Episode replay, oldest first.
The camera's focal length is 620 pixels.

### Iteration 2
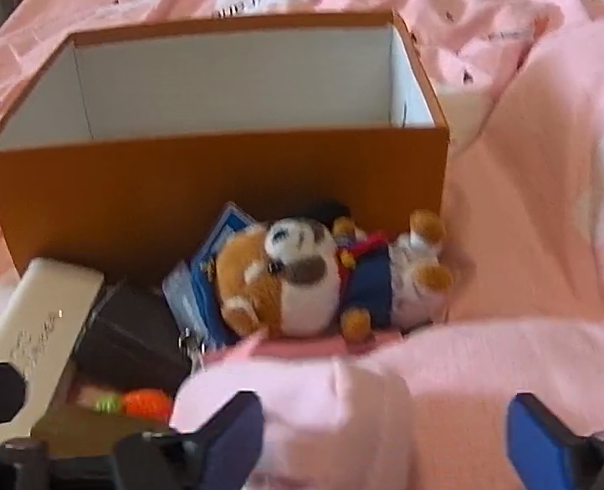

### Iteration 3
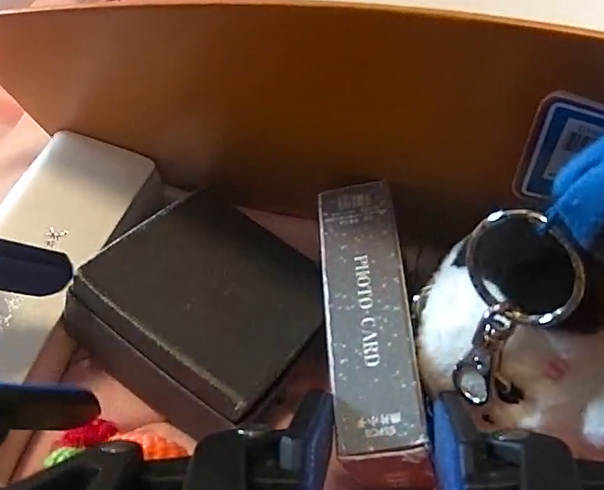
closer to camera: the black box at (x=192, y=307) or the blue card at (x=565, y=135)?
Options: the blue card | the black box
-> the blue card
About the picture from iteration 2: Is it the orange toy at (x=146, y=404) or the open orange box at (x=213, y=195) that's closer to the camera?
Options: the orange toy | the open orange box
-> the orange toy
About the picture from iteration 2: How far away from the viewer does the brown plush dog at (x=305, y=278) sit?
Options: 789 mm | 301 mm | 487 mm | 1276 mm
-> 301 mm
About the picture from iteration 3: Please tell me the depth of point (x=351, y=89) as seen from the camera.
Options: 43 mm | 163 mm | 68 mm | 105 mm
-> 163 mm
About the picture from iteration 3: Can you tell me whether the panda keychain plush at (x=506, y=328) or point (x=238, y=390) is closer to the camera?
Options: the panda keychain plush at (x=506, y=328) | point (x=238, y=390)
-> the panda keychain plush at (x=506, y=328)
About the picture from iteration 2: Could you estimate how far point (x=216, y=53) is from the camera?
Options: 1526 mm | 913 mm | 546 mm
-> 546 mm
